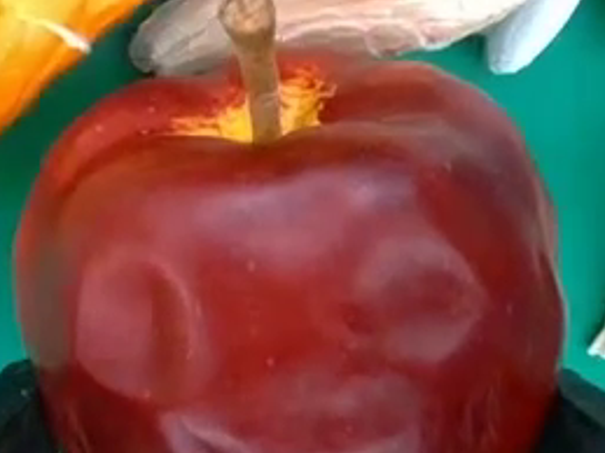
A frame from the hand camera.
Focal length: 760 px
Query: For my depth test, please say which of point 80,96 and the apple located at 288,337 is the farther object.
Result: Point 80,96.
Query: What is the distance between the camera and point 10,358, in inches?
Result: 6.0 in.
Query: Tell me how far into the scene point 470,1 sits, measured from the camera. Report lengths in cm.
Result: 13.3 cm.
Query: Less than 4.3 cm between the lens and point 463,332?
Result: No.
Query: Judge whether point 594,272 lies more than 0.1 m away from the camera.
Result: Yes.
